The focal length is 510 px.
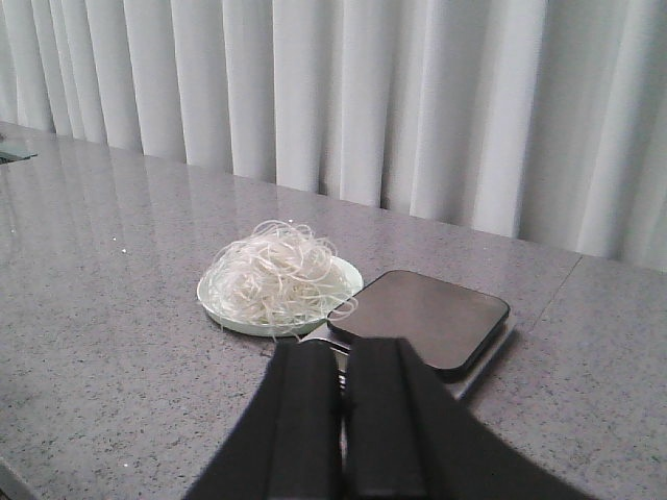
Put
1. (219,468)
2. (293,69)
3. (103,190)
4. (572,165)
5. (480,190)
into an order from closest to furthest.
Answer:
(219,468), (572,165), (480,190), (293,69), (103,190)

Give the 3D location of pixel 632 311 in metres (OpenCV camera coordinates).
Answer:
(0.336, 0.082, 0.576)

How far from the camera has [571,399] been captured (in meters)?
0.438

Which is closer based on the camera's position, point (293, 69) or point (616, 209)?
point (616, 209)

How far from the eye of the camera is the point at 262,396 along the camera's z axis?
0.087 m

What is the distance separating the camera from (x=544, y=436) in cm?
39.8

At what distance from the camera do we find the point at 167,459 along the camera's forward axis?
373 mm

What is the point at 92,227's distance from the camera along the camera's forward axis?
800 millimetres

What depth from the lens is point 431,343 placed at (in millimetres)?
451

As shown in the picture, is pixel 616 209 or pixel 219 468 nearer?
pixel 219 468

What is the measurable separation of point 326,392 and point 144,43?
119.0cm

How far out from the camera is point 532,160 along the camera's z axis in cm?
74.7

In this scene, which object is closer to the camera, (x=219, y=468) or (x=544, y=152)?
(x=219, y=468)

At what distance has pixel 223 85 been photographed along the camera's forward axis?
107.9cm

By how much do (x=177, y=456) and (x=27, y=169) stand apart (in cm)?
98.5

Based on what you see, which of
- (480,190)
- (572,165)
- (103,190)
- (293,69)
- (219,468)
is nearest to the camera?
(219,468)

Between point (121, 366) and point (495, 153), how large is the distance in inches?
22.77

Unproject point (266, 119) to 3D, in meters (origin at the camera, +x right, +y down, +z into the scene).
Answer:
(-0.128, -0.238, 1.030)

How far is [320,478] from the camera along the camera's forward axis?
0.223 feet

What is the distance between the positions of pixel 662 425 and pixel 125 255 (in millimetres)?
630

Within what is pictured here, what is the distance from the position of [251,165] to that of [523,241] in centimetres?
56.7

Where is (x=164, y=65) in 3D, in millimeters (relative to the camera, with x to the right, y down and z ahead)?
(-364, -378, 1130)
